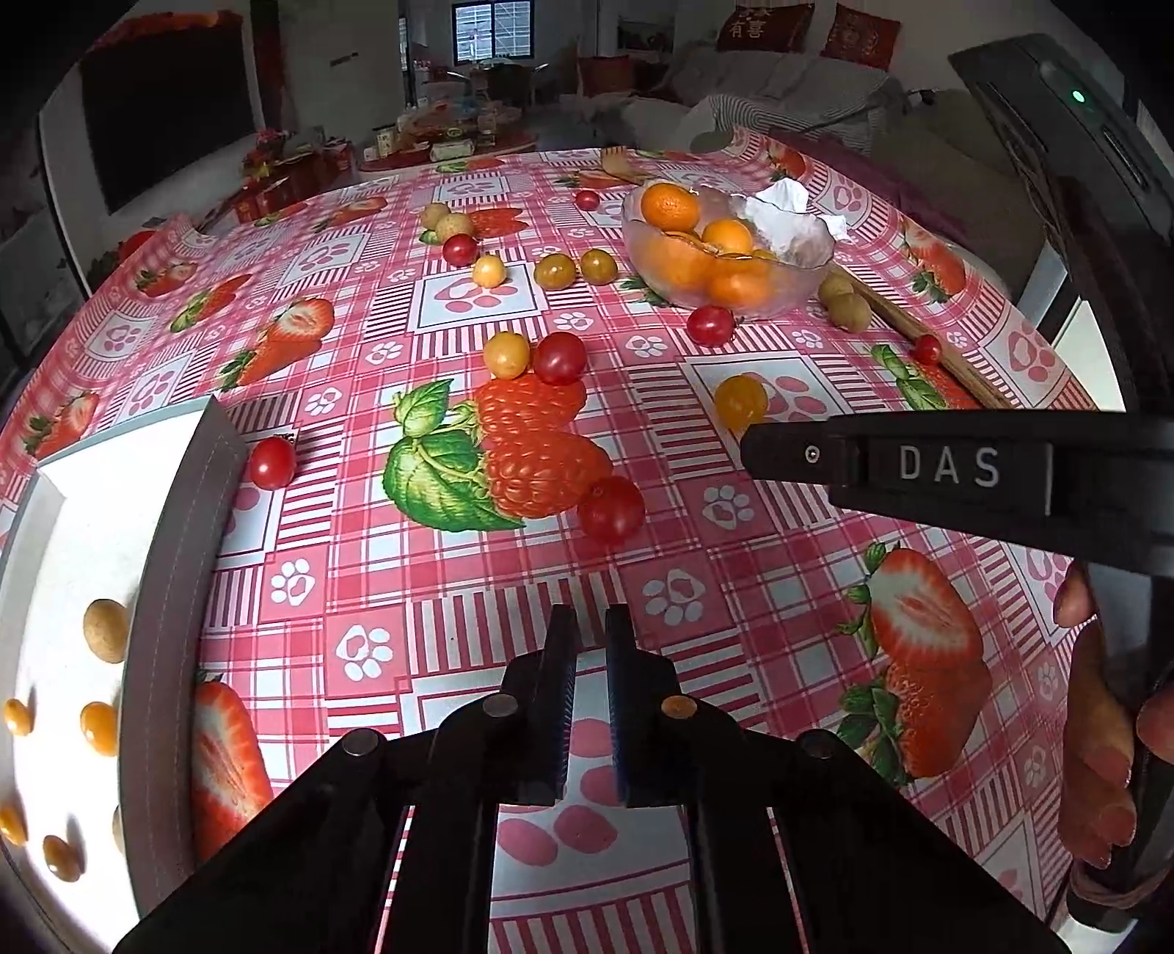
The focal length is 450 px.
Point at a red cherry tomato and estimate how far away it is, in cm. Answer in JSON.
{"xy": [609, 511], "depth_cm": 13.7}
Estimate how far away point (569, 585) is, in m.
0.136
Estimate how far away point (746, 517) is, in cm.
15.1
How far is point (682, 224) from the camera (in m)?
0.219
